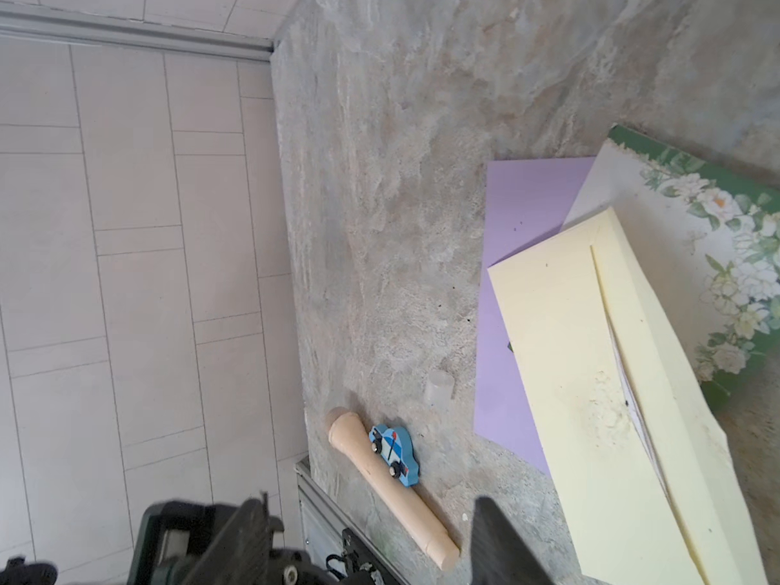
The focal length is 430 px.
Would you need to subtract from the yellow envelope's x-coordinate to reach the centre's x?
yes

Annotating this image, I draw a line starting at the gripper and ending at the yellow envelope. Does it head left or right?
right

